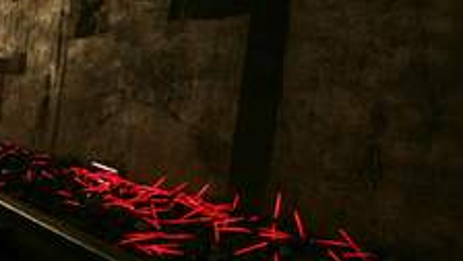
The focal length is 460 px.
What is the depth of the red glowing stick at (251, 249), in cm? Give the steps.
Edges: (234, 255), (268, 242)
True size ≈ 21.5 cm
Size in pixels = √((268 − 234)² + (255 − 242)²) = 36 px
Depth = focal length × true size ÷ size in pixels = 460 × 21.5 ÷ 36 = 274.7 cm
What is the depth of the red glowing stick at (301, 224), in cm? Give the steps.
Edges: (294, 210), (304, 240)
True size ≈ 21.2 cm
Size in pixels = √((304 − 294)² + (240 − 210)²) = 32 px
Depth = focal length × true size ÷ size in pixels = 460 × 21.2 ÷ 32 = 304.8 cm
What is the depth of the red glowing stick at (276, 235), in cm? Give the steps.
Edges: (257, 234), (290, 235)
True size ≈ 20.7 cm
Size in pixels = √((290 − 257)² + (235 − 234)²) = 33 px
Depth = focal length × true size ÷ size in pixels = 460 × 20.7 ÷ 33 = 288.5 cm
